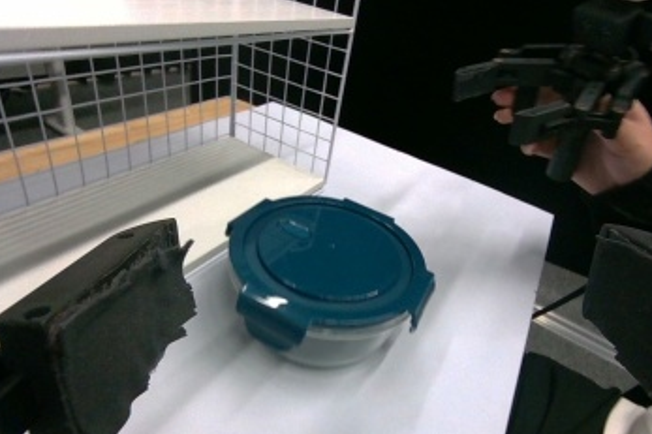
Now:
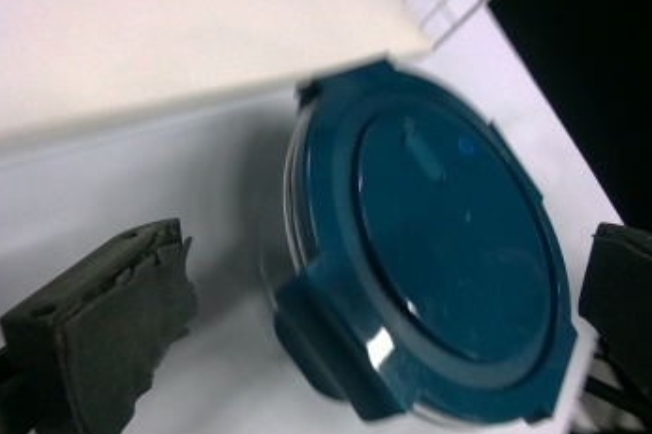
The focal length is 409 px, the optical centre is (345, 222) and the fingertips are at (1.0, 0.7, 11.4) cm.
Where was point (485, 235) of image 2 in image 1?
[347, 244]
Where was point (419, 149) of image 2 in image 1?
[293, 227]
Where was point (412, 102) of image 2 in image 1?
[285, 210]
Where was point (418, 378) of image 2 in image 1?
[313, 313]
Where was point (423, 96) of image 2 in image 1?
[292, 205]
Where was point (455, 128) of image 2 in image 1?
[316, 210]
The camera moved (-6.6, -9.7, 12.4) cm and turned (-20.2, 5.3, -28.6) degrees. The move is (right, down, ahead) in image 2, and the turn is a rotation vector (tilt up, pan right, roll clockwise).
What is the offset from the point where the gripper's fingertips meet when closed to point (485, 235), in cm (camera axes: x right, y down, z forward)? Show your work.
Match in image 1: (347, 244)
Lens distortion: small
Corrected for the turn = (347, 244) rotated by (20.2, -5.3, 28.6) degrees = (335, 90)
Disparity in x = 335 - 485 = -150 px
Pixels from centre = 335 - 345 = -10 px
Depth = (focal length * move right - pixels from centre * move ahead) / disparity = (409 * (-6.6) - (-10) * 12.4) / (-150) = (-2699.4 - (-124)) / (-150) = -2575.4 / (-150) = 17.2 cm
Right of the camera = (x - centre x) * depth / focal length = (485 - 345) * 17.2 / 409 = 5.9 cm
Down from the camera = (y - centre y) * depth / focal length = (235 - 222) * 17.2 / 409 = 0.5 cm
Offset = (right, down, depth) - fingertips = (5.9, 0.5, 17.2) - (1.0, 0.7, 11.4) = (4.9, -0.2, 5.8) cm
Between the fingers? no
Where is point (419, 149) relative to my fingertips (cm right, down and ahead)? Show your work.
Match in image 1: (293, 227)
Lens distortion: small
Corrected for the turn = (293, 227) rotated by (20.2, -5.3, 28.6) degrees = (292, 44)
Disparity in x = 292 - 419 = -127 px
Pixels from centre = 292 - 345 = -53 px
Depth = (focal length * move right - pixels from centre * move ahead) / disparity = (409 * (-6.6) - (-53) * 12.4) / (-127) = (-2699.4 - (-657.2)) / (-127) = -2042.2 / (-127) = 16.1 cm
Right of the camera = (x - centre x) * depth / focal length = (419 - 345) * 16.1 / 409 = 2.9 cm
Down from the camera = (y - centre y) * depth / focal length = (149 - 222) * 16.1 / 409 = -2.9 cm
Offset = (right, down, depth) - fingertips = (2.9, -2.9, 16.1) - (1.0, 0.7, 11.4) = (1.9, -3.6, 4.7) cm
Between the fingers? no
